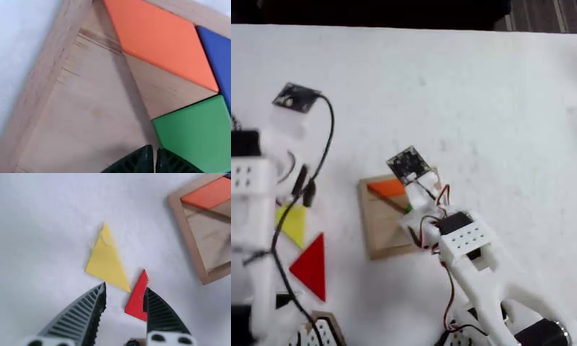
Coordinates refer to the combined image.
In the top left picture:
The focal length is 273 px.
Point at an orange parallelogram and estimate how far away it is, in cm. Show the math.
Position in the image: (156, 34)
Edge pixels: (147, 62), (169, 12)
Size in the image = √((169 - 147)² + (62 - 12)²) = 55 px
Physical size ≈ 2.5 cm
Distance from the camera = focal length · physical size / size in the image = 273 · 2.5 / 55 = 12.4 cm
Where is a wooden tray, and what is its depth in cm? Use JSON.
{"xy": [39, 85], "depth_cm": 13.0}
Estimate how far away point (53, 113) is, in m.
0.134
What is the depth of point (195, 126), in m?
0.128
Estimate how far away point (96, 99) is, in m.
0.134
